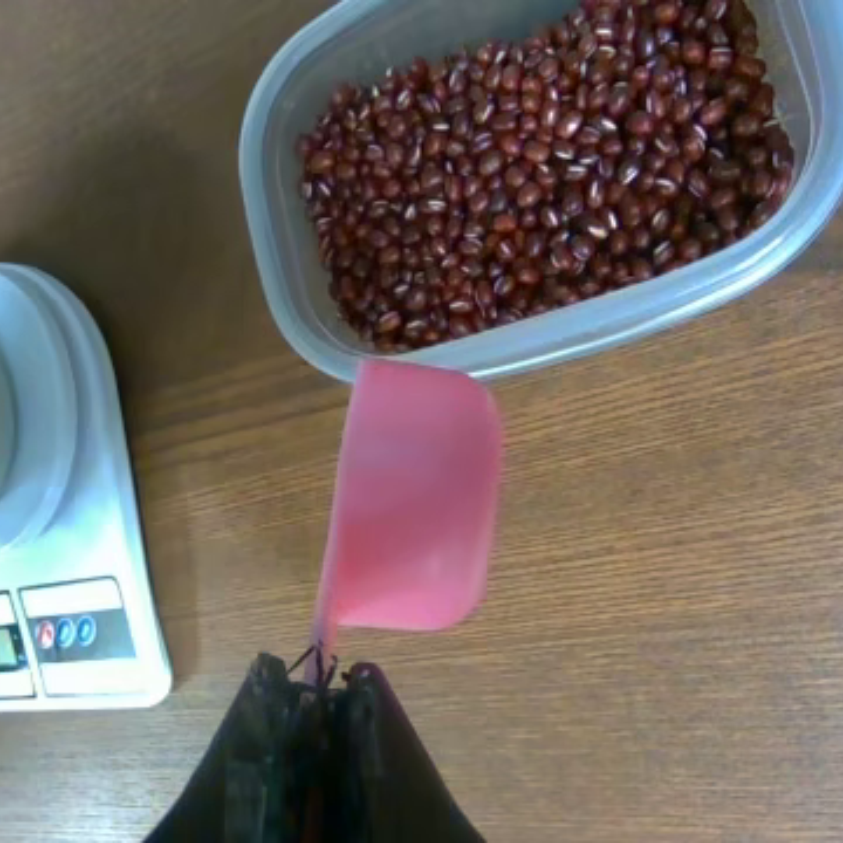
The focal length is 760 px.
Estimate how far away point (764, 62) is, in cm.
20.3
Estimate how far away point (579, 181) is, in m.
0.221
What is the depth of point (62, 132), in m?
0.389
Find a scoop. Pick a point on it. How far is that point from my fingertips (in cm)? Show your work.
Where the fingertips would meet: at (329, 700), depth ≈ 9.5 cm
Scoop: at (422, 434), depth ≈ 11.2 cm
Forward = object depth - fingertip depth = 11.2 - 9.5 = 1.7 cm
Right of the fingertips ≈ 1.4 cm
Down from the fingertips ≈ -3.3 cm
Straight-line distance = sqrt(forward^2 + right^2 + down^2) = sqrt(1.7^2 + 1.4^2 + (-3.3)^2) = 4.0 cm
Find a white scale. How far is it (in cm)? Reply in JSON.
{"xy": [33, 581], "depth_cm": 36.6}
